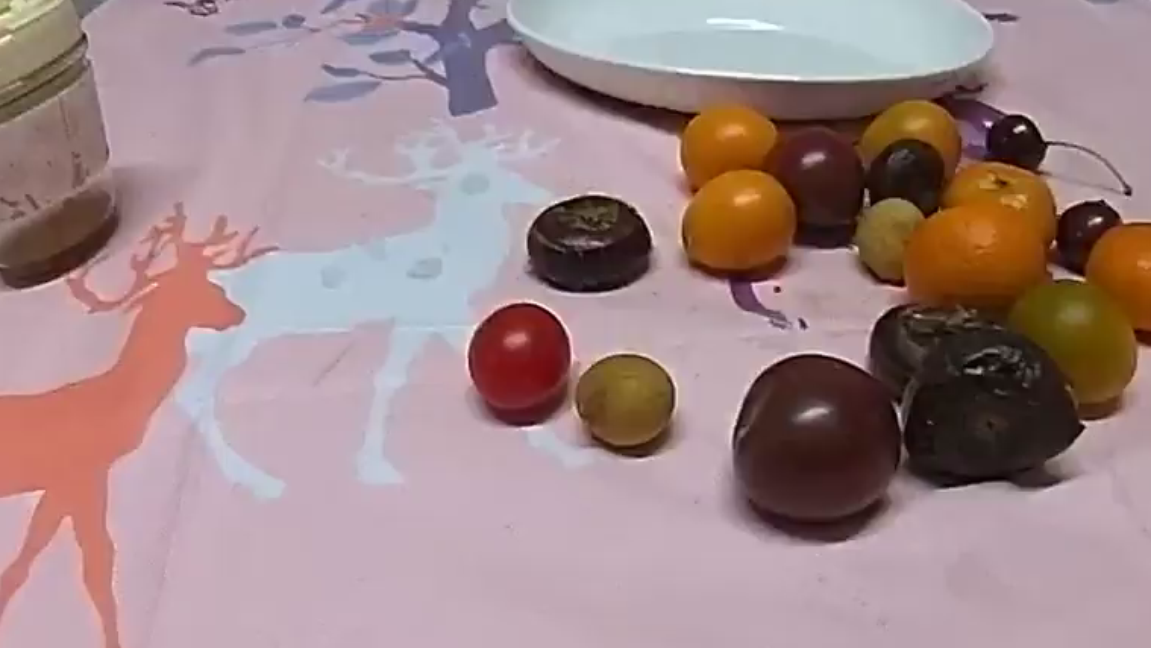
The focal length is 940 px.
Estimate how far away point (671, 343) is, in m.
0.286
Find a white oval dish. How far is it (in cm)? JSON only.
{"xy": [806, 38], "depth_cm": 49.1}
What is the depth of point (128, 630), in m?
0.202
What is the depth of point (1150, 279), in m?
0.277
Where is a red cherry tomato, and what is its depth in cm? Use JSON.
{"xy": [519, 360], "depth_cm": 25.0}
